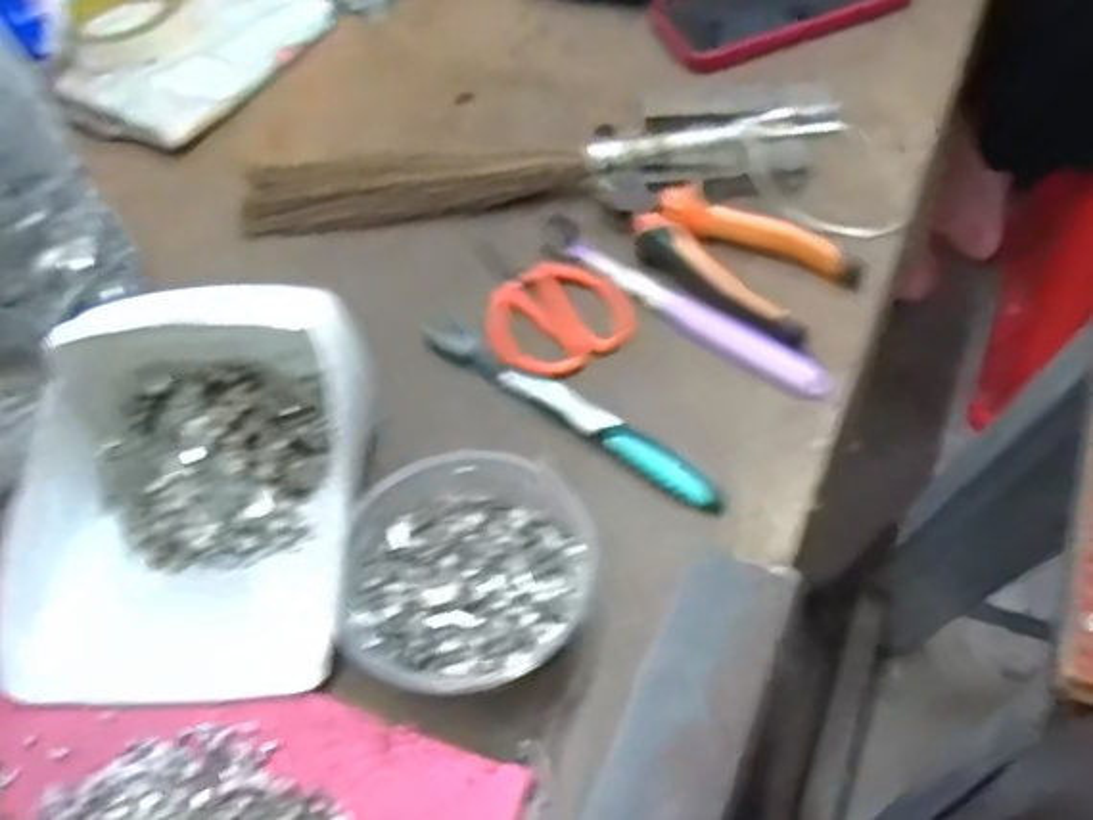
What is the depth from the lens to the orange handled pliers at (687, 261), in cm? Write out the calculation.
Edges: (629, 173), (849, 288)
Physical span parallel to the image plane ≈ 13.4 cm
Span in pixels = √((849 - 629)² + (288 - 173)²) = 248 px
Focal length ≈ 1070 px
Distance = focal length · physical span / span in pixels = 1070 · 13.4 / 248 = 57.8 cm
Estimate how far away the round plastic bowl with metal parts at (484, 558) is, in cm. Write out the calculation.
Edges: (346, 572), (597, 572)
Physical span parallel to the image plane ≈ 10.6 cm
Span in pixels = 597 - 346 = 251 px
Distance = focal length · physical span / span in pixels = 1070 · 10.6 / 251 = 45.2 cm
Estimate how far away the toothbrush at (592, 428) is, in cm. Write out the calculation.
Edges: (431, 327), (724, 505)
Physical span parallel to the image plane ≈ 16.7 cm
Span in pixels = √((724 - 431)² + (505 - 327)²) = 343 px
Distance = focal length · physical span / span in pixels = 1070 · 16.7 / 343 = 52.1 cm
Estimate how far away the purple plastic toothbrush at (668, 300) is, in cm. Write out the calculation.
Edges: (546, 230), (829, 391)
Physical span parallel to the image plane ≈ 17.1 cm
Span in pixels = √((829 - 546)² + (391 - 230)²) = 326 px
Distance = focal length · physical span / span in pixels = 1070 · 17.1 / 326 = 56.1 cm
